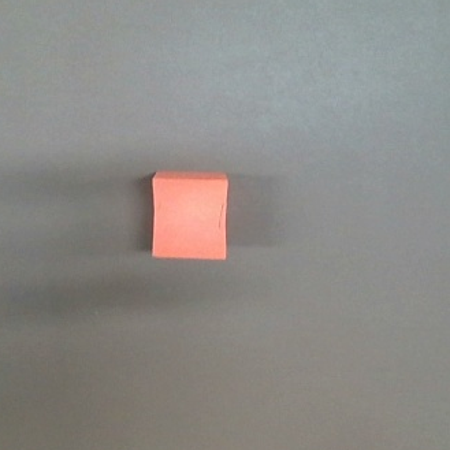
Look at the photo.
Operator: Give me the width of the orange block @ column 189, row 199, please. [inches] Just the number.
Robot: 2.2
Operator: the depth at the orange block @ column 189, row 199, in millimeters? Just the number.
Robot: 414
